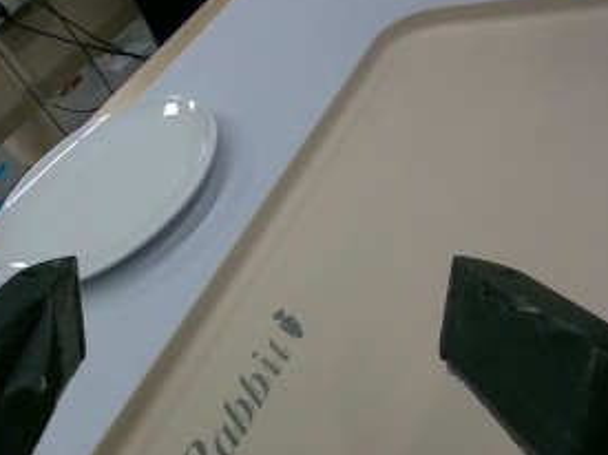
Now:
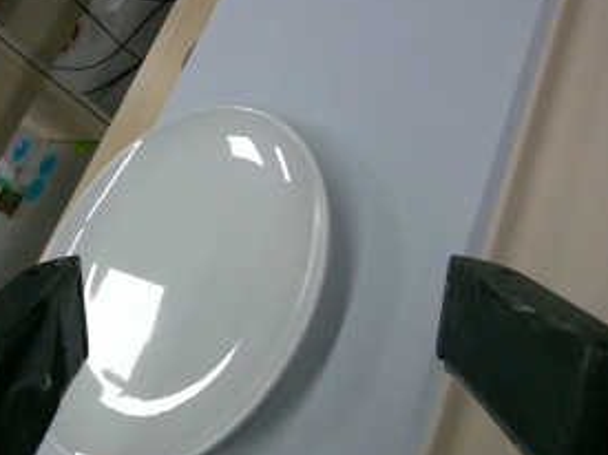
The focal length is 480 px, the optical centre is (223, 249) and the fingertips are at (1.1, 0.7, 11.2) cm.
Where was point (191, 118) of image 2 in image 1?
[154, 102]
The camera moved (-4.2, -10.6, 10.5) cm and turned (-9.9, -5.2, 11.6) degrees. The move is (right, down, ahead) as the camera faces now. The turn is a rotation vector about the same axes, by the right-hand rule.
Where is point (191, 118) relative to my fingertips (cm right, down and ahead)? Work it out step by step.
In image 1: (154, 102)
Lens distortion: small
Corrected for the turn = (154, 102) rotated by (9.9, 5.2, -11.6) degrees = (156, 22)
Disparity in y = 22 − 118 = -96 px
Pixels from centre = 22 − 249 = -227 px
Depth = (focal length × move down − pixels from centre × move ahead) / disparity = (480 × (-10.6) − (-227) × 10.5) / (-96) = (-5088 − (-2383.5)) / (-96) = -2704.5 / (-96) = 28.2 cm
Right of the camera = (x − centre x) × depth / focal length = (191 − 223) × 28.2 / 480 = -1.9 cm
Down from the camera = (y − centre y) × depth / focal length = (118 − 249) × 28.2 / 480 = -7.7 cm
From the fingertips = (right, down, depth) − fingertips = (-1.9, -7.7, 28.2) − (1.1, 0.7, 11.2) = (-3.0, -8.4, 17.0) cm
Between the fingers? no
